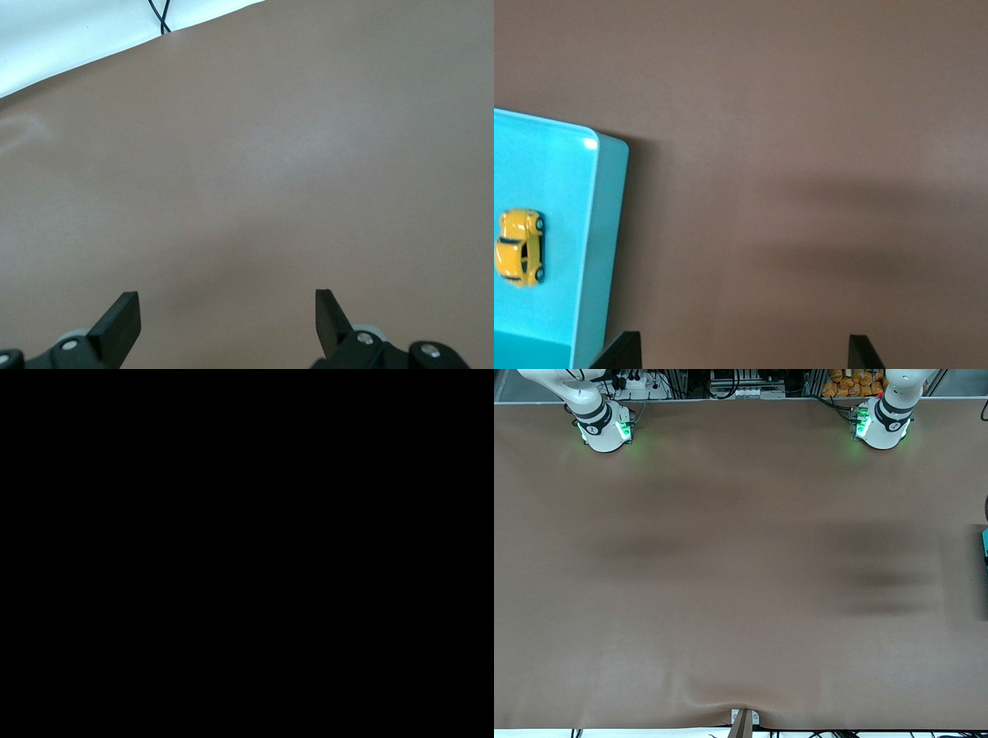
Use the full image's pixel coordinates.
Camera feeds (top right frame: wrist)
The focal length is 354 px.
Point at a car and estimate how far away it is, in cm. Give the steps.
Position in the image: (518, 247)
Edges: (517, 210), (517, 286)
Span in the image = 286 - 210 = 76 px
Actual span ≈ 10.1 cm
Depth = focal length × actual span / span in the image = 354 × 10.1 / 76 = 47.0 cm
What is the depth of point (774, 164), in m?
0.452
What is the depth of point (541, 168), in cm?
46.3
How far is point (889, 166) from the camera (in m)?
0.447
